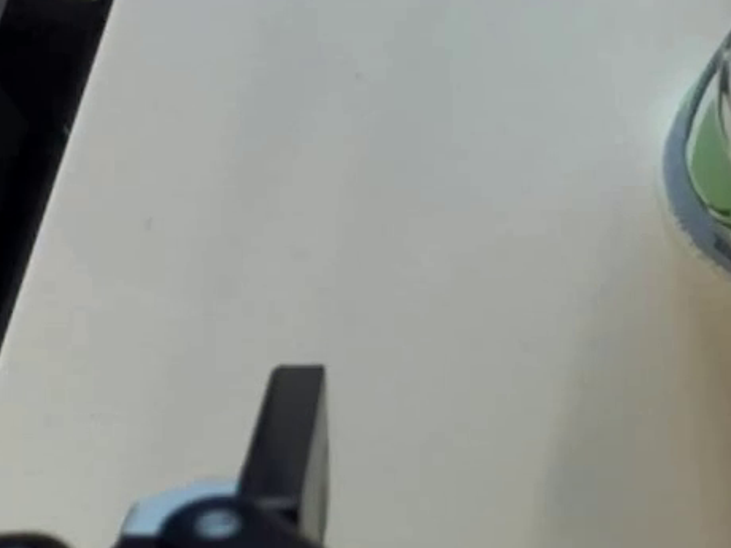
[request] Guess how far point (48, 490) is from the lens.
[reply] 26 cm
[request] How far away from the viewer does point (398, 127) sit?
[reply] 27 cm
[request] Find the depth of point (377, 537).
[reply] 26 cm
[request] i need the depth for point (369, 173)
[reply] 27 cm
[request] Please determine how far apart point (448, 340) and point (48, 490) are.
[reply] 9 cm
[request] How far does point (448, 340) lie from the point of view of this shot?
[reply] 27 cm
